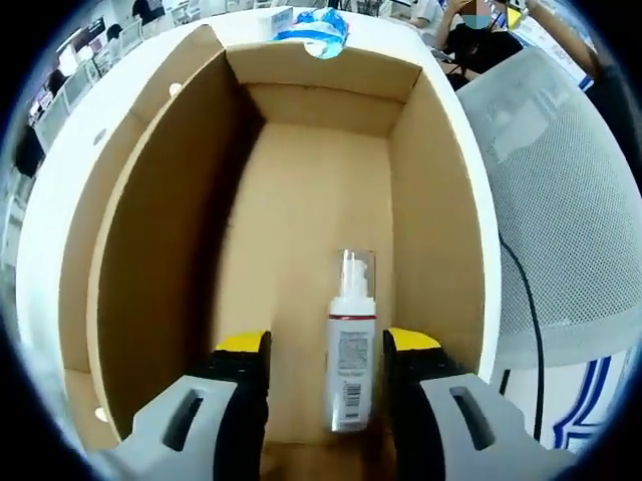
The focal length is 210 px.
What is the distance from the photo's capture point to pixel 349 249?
15.3 centimetres

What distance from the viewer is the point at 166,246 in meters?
0.094

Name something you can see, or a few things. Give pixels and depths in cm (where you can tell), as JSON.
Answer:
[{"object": "open cardboard shoe box", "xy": [161, 251], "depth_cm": 9.0}, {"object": "black cable", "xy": [531, 305]}, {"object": "white pump bottle", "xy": [348, 361], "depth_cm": 9.4}]

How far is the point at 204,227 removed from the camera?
13.4 centimetres

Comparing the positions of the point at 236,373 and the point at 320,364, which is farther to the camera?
the point at 320,364

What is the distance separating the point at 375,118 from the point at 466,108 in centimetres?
23.5

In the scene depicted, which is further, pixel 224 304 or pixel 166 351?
pixel 224 304

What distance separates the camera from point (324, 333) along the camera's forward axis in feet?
0.440

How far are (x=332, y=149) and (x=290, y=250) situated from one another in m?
0.097

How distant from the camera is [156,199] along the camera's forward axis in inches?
3.25

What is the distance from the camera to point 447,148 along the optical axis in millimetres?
92

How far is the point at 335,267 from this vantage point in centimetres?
14.7

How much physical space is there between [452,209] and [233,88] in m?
0.177

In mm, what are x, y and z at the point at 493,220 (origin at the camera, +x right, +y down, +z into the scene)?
(186, -19, 187)

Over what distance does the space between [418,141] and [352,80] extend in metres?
0.070

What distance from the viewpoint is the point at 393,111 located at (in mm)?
155

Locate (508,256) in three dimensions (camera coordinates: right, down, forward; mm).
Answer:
(209, 21, 180)

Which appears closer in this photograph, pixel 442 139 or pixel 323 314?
pixel 442 139
